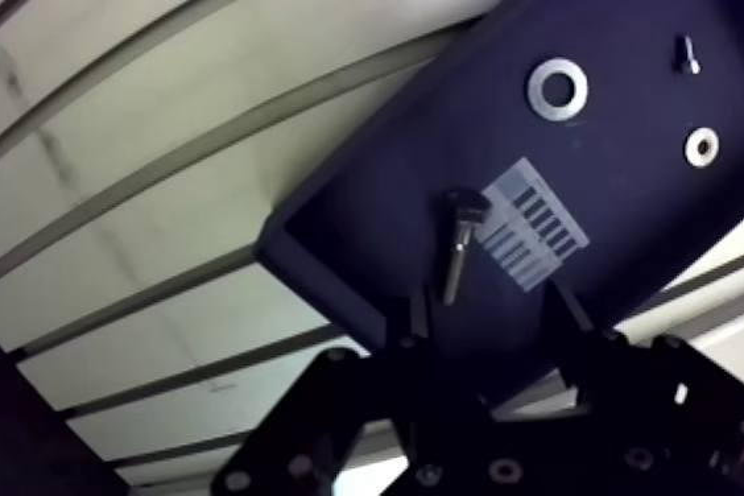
Question: In the actual world, the small screw seen at (690, 67) is how far from the smaller washer seen at (702, 141)? Answer in millimeters. Reply in plain English.
Answer: About 36 mm.

Question: depth from camera for the small screw seen at (690, 67)
Answer in millimeters. Reply in plain English.
Answer: Its depth is about 163 mm.

Question: In the real world, how wide is the white barcode label? Answer in millimeters. Reply in plain English.
Answer: Maybe 35 mm.

Question: Based on this photo, what's the distance between the black tray seen at (355, 235) and the white barcode label seen at (530, 235)? Answer in millimeters. Reply in plain English.
Answer: The distance is about 71 mm.

